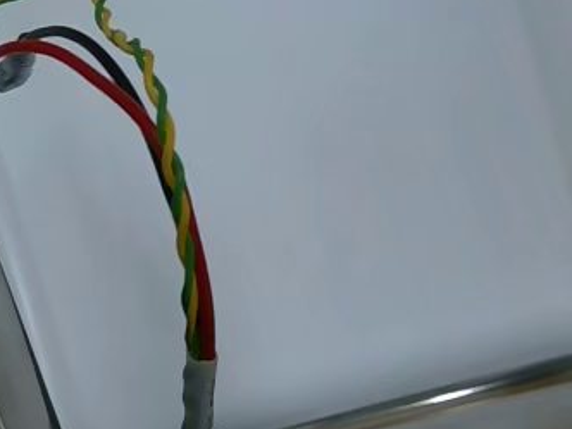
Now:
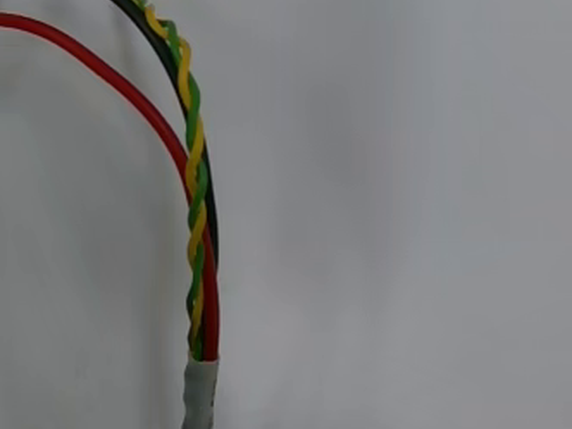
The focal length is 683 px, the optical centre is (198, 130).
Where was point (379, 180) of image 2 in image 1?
[233, 68]
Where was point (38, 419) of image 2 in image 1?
[88, 250]
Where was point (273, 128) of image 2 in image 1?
[171, 54]
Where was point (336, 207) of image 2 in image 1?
[215, 88]
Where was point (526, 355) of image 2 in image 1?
[342, 148]
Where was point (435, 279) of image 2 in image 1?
[279, 116]
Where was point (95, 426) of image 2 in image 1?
[120, 247]
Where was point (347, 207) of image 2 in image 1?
[221, 87]
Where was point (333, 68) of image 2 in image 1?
[193, 16]
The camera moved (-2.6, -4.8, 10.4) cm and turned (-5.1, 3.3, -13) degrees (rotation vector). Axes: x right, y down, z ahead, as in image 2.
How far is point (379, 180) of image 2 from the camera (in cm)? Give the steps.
In image 1: (233, 68)
Lens distortion: small
Without the rotation = (233, 68) rotated by (5.1, -3.3, 13) degrees = (214, 12)
Disparity in y = 12 − 180 = -168 px
Pixels from centre = 12 − 130 = -118 px
Depth = (focal length × move down − pixels from centre × move ahead) ÷ disparity = (683 × (-4.8) − (-118) × 10.4) ÷ (-168) = (-3278.4 − (-1227.2)) ÷ (-168) = -2051.2 ÷ (-168) = 12.2 cm
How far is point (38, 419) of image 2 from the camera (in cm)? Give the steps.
In image 1: (88, 250)
Lens distortion: small
Without the rotation = (88, 250) rotated by (5.1, -3.3, 13) degrees = (31, 157)
Disparity in y = 157 − 419 = -262 px
Pixels from centre = 157 − 130 = 27 px
Depth = (focal length × move down − pixels from centre × move ahead) ÷ disparity = (683 × (-4.8) − 27 × 10.4) ÷ (-262) = (-3278.4 − 280.8) ÷ (-262) = -3559.2 ÷ (-262) = 13.6 cm
